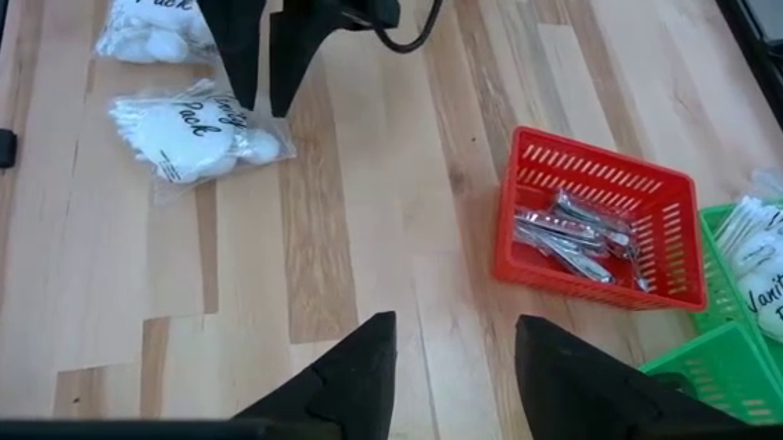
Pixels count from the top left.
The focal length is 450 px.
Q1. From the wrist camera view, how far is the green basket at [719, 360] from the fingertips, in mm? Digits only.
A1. 307

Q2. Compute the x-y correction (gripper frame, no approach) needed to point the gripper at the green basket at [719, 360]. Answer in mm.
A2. 211 to the right and 131 down

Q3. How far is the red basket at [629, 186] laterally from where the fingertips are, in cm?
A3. 16.5 to the right

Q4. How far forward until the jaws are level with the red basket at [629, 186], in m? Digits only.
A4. 0.265

